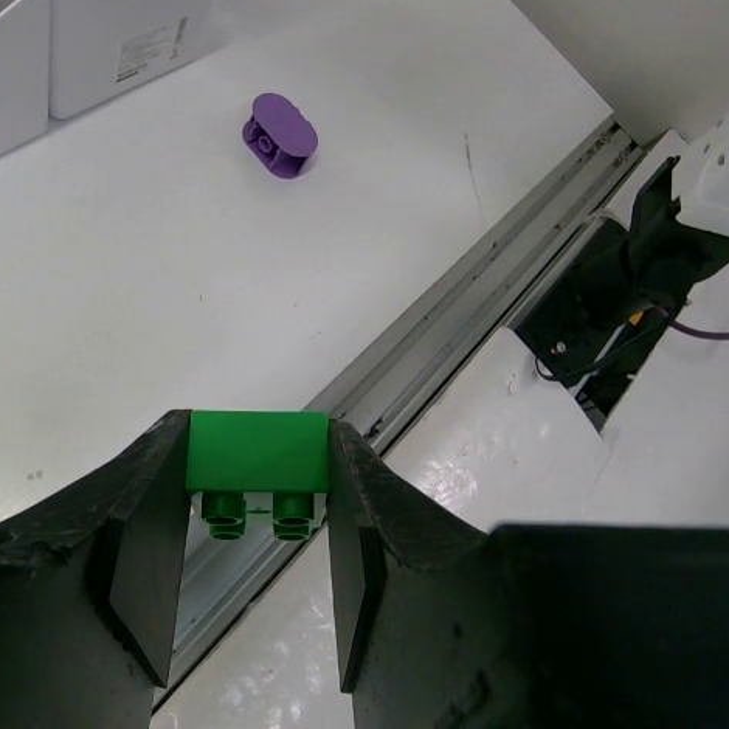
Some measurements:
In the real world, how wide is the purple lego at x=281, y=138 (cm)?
Approx. 5.7 cm.
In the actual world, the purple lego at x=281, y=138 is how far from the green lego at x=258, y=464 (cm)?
Approx. 39.3 cm.
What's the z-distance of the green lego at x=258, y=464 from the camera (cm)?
Approx. 13.6 cm.
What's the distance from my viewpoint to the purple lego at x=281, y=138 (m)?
Approx. 0.476 m.
